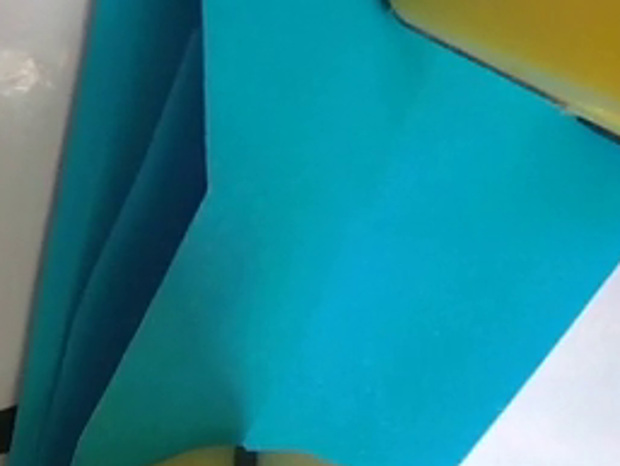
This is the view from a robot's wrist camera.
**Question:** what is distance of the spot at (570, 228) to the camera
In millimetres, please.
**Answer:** Somewhere near 128 millimetres.

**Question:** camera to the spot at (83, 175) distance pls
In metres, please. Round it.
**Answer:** The depth is 0.08 metres.

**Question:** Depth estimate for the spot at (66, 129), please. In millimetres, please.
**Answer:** About 81 millimetres from the camera.

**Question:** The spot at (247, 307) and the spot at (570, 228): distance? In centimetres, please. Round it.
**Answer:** Roughly 5 centimetres.

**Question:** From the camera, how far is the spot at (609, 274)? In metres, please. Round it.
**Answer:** About 0.14 metres.

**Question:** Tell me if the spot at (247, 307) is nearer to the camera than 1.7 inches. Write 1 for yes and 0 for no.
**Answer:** 0

